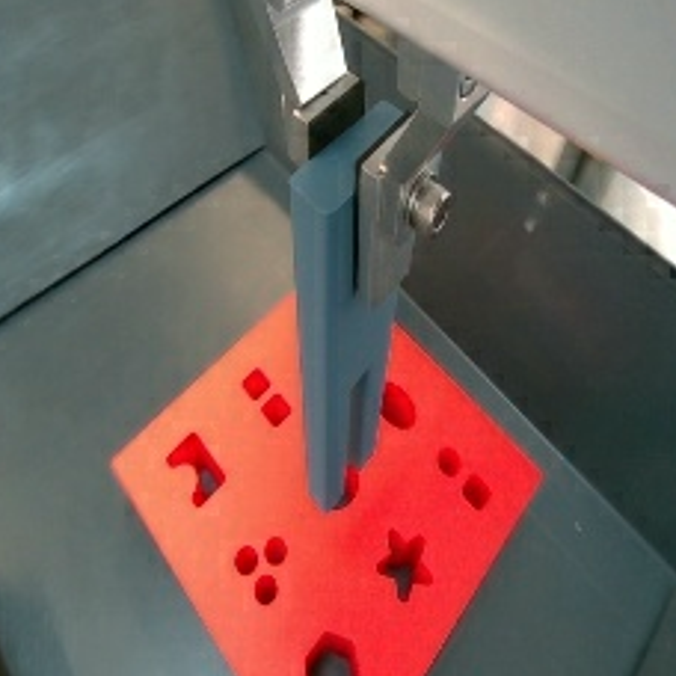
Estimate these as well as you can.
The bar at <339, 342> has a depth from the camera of 15.6 cm.
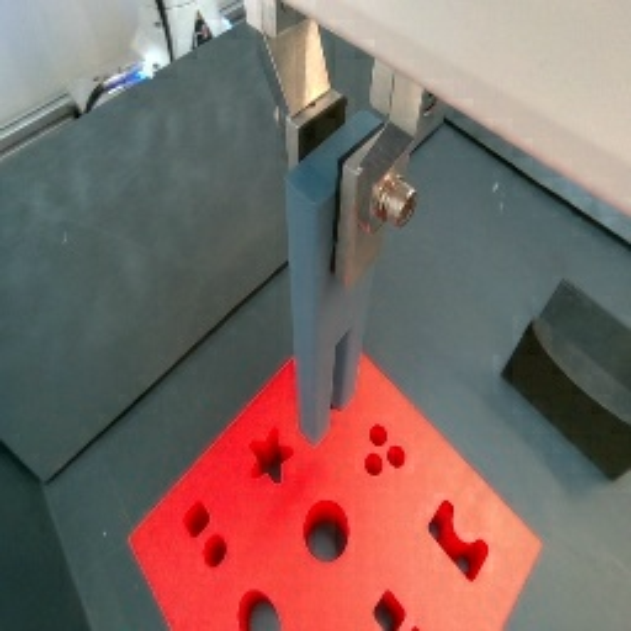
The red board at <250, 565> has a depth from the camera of 29.4 cm.
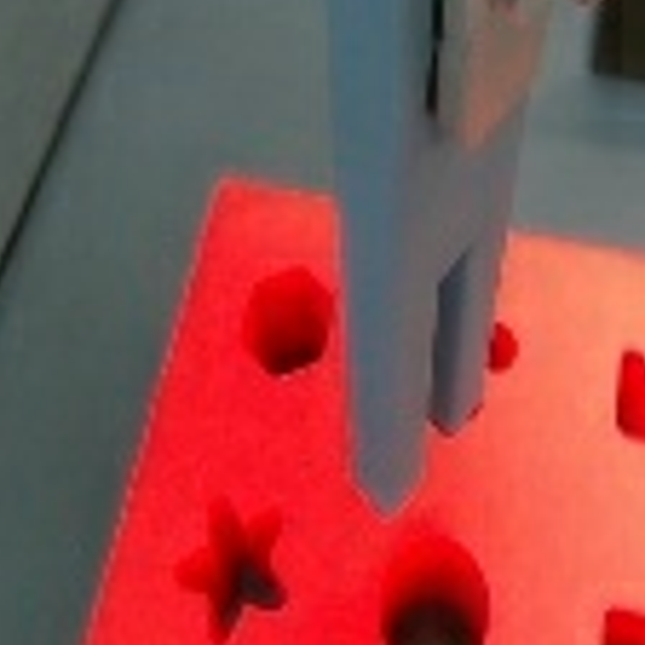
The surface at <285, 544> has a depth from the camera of 30.5 cm.
